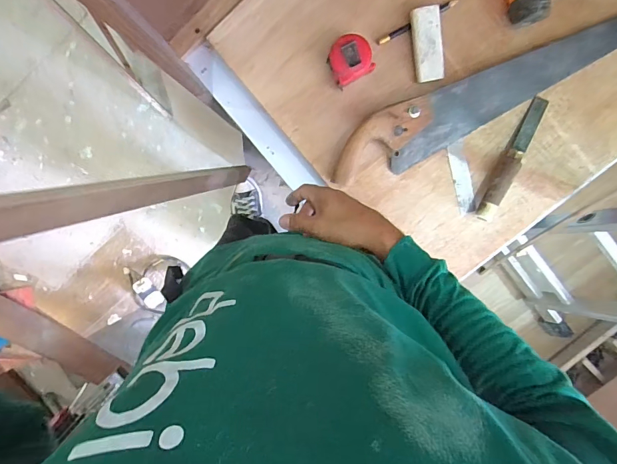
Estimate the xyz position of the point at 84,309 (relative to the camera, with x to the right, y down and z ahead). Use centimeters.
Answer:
(-87.1, 30.2, 146.3)

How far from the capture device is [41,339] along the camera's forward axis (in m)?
1.466

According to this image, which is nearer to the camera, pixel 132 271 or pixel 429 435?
pixel 429 435

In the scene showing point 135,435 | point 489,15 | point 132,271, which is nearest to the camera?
point 135,435

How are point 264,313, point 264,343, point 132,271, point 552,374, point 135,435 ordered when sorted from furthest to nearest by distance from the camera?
1. point 132,271
2. point 552,374
3. point 264,313
4. point 264,343
5. point 135,435

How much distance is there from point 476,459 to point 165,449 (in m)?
0.166

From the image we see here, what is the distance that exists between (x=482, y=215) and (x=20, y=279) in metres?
1.595

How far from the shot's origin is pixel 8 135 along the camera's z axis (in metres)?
1.389

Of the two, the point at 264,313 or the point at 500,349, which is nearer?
the point at 264,313

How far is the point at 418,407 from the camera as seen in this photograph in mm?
228

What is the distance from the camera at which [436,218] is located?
658 mm

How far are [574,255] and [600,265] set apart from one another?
0.323 ft

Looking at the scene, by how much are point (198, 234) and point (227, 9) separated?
3.075 ft

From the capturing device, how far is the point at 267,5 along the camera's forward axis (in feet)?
2.029

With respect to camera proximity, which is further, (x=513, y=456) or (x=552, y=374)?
(x=552, y=374)

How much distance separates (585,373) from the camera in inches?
56.12

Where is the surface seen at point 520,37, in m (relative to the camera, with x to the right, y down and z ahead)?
(0.327, -0.300, 0.626)

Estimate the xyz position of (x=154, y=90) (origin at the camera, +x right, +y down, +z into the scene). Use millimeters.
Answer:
(-557, -506, 1390)

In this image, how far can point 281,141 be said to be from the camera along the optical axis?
650mm

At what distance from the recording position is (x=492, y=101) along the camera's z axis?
2.065ft

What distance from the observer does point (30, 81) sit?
4.524 ft

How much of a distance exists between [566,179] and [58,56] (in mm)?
1588

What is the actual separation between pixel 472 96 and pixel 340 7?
0.247m
